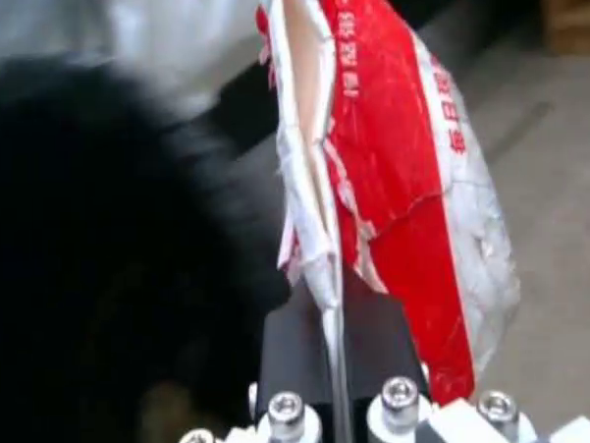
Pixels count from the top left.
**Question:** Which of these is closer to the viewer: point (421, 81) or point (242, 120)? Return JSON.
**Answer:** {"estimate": "point (421, 81)"}

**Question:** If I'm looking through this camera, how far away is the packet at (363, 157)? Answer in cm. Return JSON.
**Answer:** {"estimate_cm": 13.4}

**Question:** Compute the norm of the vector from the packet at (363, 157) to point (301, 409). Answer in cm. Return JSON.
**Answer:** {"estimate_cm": 6.4}

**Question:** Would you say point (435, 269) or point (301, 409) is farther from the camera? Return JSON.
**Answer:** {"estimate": "point (435, 269)"}

